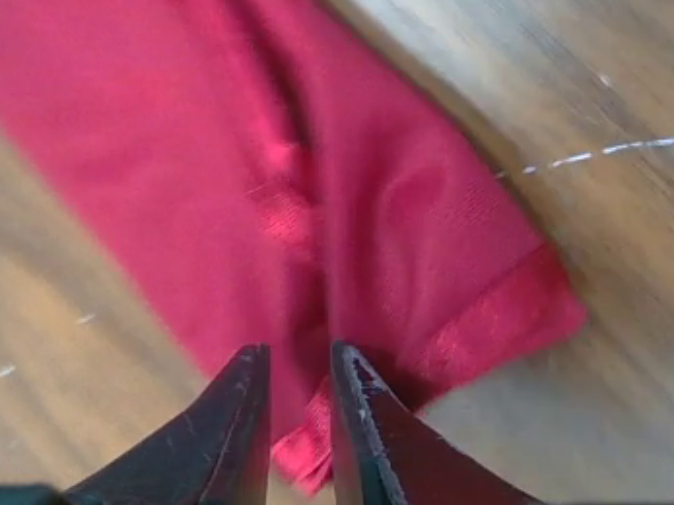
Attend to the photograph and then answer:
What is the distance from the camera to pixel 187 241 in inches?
6.86

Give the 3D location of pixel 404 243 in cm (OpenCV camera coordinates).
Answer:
(1.2, -0.2, 14.4)

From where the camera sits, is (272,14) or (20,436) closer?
(272,14)

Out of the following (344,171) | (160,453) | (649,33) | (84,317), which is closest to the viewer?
(160,453)

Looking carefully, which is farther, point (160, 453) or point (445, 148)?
point (445, 148)

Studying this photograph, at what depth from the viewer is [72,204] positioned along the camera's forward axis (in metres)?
0.191

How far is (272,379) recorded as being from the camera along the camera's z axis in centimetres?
16.0

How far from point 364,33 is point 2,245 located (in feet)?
0.417

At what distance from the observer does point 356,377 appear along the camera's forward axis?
0.398 ft

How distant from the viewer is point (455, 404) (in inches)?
6.49

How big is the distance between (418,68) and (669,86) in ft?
0.138

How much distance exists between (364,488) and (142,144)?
0.115 m

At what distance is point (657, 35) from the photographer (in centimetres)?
12.2

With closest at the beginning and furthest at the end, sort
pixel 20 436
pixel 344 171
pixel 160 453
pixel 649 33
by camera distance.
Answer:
pixel 160 453, pixel 649 33, pixel 344 171, pixel 20 436

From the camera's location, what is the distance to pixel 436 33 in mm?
137

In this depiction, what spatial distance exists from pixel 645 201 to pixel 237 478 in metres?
0.087

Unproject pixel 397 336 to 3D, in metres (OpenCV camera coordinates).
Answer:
(0.011, 0.016, 0.147)

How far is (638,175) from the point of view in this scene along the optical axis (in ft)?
0.430

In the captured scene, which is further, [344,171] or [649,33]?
[344,171]

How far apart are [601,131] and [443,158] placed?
27 millimetres

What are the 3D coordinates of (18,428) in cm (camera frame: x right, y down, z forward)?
(-10.4, 5.7, 24.3)

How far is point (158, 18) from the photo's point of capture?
0.158 m

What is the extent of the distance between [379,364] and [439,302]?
0.063 ft
